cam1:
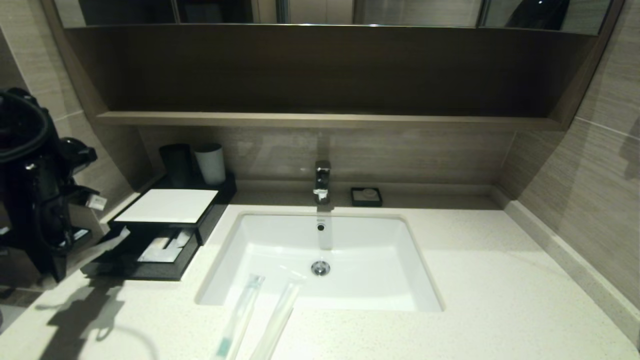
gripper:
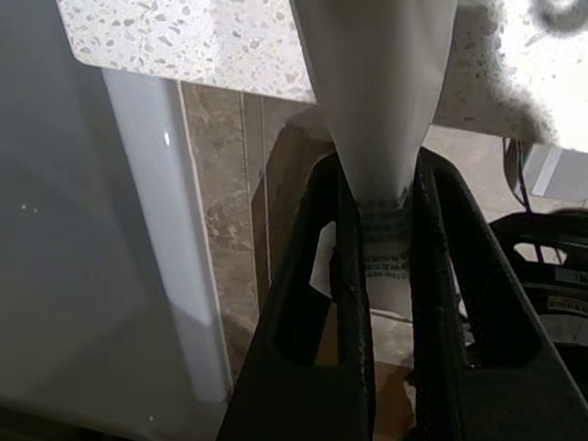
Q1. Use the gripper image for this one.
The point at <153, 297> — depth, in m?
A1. Roughly 0.871 m.

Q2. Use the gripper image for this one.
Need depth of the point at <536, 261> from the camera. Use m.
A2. Roughly 0.411 m.

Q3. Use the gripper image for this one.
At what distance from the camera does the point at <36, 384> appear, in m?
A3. Roughly 1.213 m.

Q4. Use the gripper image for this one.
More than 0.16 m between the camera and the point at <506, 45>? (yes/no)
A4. Yes.

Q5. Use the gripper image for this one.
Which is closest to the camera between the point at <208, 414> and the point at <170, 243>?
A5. The point at <170, 243>.

